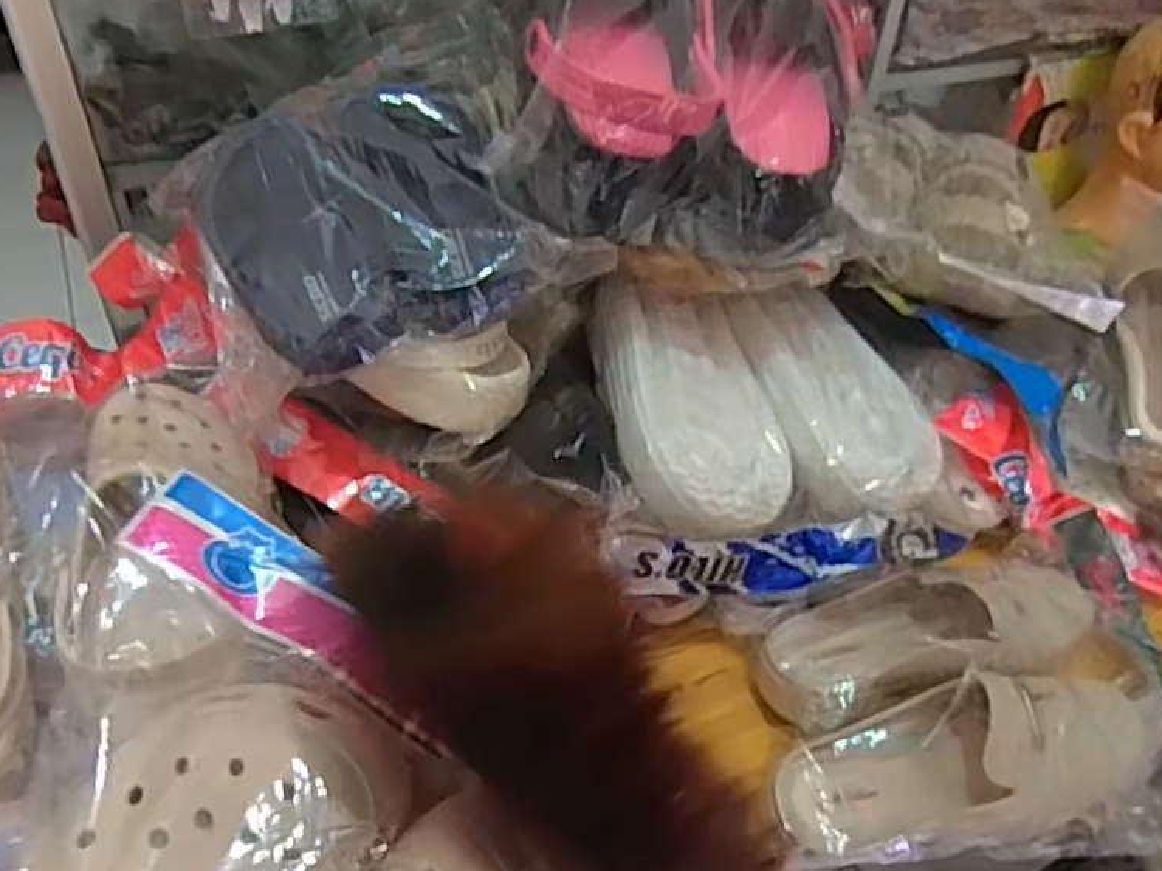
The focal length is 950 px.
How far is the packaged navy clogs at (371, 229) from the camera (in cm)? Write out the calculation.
Opposite edges: (304, 380), (597, 239)
True span ≈ 19.9 cm
Span in the image = √((597 - 304)² + (380 - 239)²) = 325 px
Distance from the camera = focal length · true span / span in the image = 950 · 19.9 / 325 = 58.2 cm
